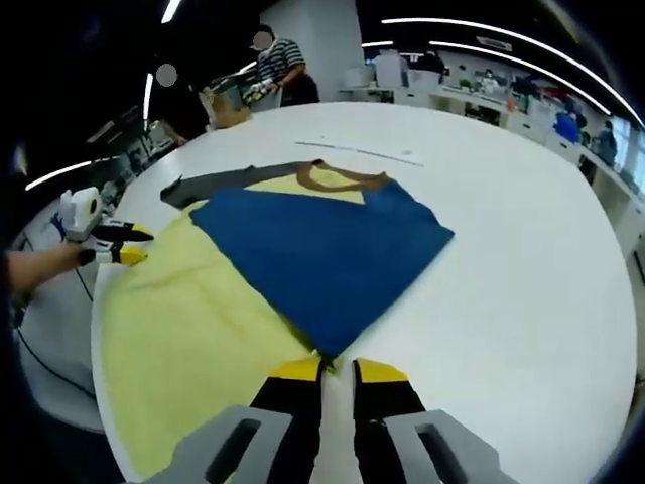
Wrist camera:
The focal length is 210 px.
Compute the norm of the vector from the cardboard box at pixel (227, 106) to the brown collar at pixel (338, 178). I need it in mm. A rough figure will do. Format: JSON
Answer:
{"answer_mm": 1210}
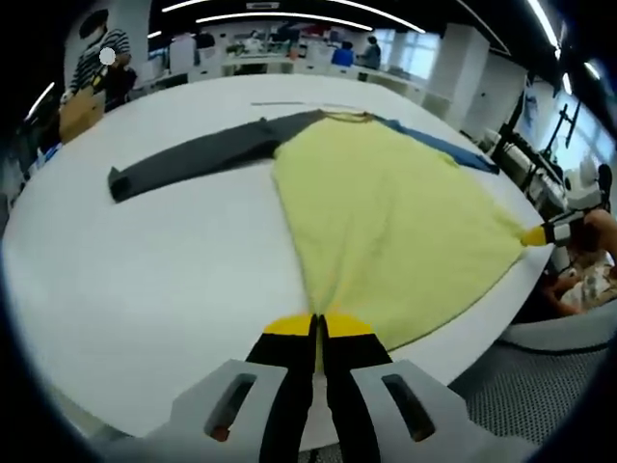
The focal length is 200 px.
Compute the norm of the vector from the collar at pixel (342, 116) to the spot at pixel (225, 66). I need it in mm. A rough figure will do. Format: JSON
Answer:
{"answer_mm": 2223}
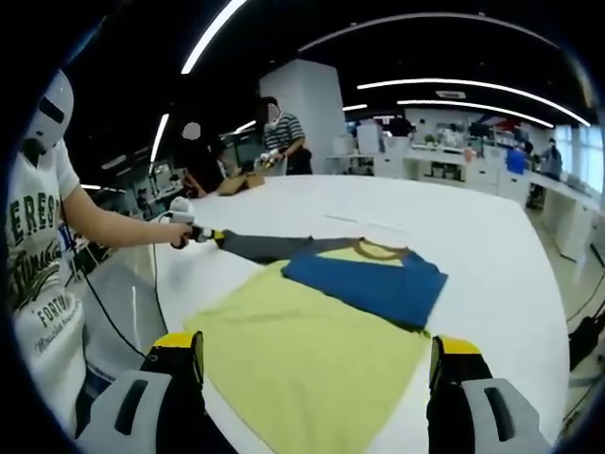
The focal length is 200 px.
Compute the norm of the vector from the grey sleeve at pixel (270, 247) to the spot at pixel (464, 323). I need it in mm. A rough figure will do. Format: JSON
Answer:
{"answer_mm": 474}
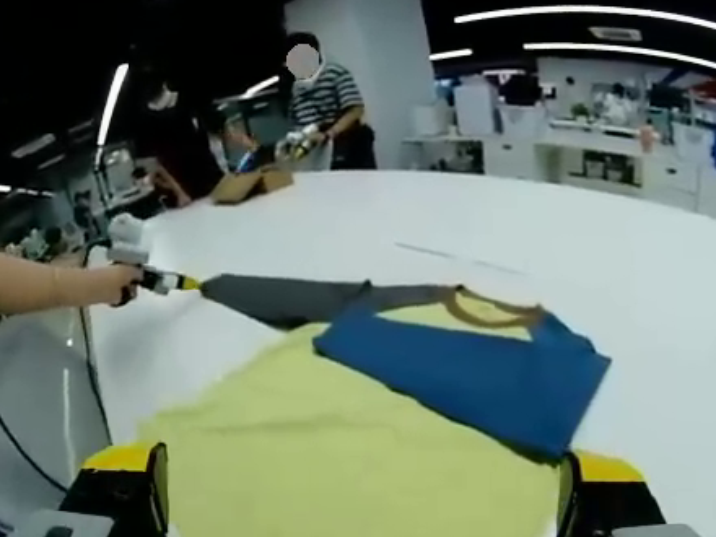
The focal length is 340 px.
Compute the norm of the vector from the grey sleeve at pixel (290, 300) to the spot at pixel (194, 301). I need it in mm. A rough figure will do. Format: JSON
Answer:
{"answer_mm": 207}
